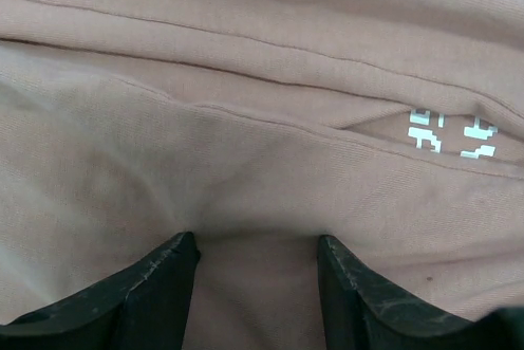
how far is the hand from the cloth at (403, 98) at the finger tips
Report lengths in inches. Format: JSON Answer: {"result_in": 2.9}
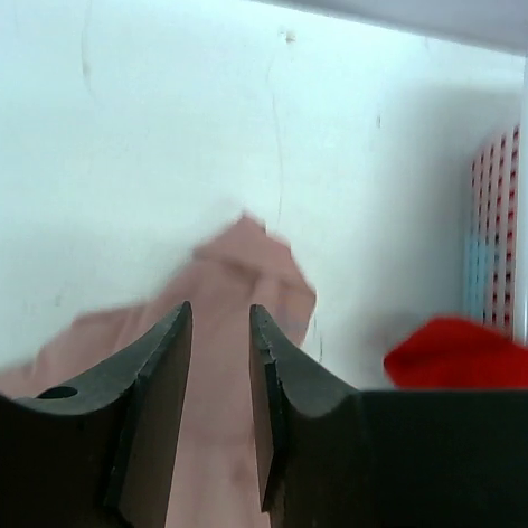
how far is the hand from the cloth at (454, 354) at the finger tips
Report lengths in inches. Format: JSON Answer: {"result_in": 4.4}
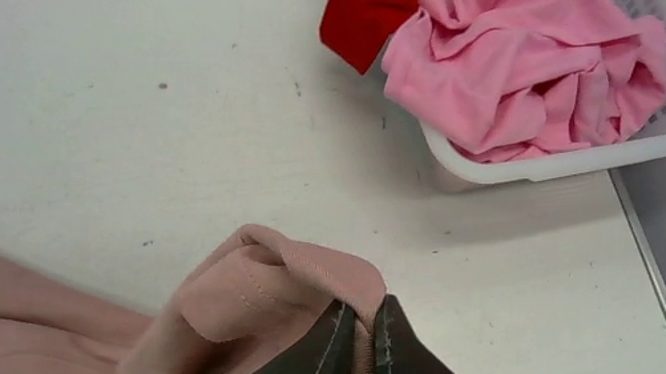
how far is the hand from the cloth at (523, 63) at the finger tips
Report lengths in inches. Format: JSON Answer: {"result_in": 11.1}
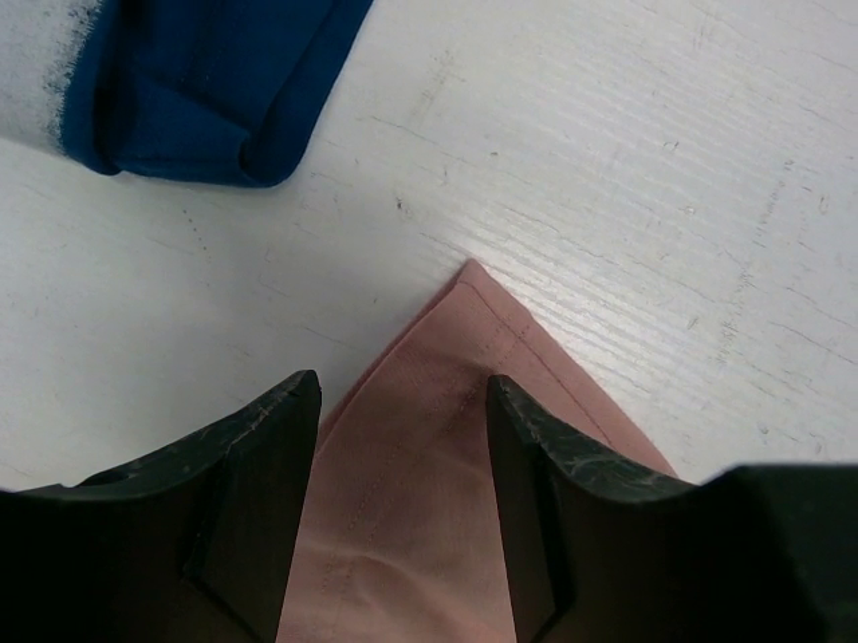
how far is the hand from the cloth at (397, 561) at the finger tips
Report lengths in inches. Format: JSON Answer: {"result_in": 2.3}
